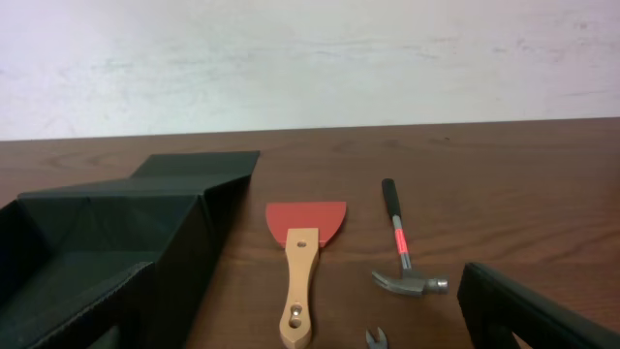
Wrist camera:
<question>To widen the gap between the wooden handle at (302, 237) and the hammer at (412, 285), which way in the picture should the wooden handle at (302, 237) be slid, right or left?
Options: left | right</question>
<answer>left</answer>
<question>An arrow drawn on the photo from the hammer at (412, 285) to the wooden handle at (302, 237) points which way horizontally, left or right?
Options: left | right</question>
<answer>left</answer>
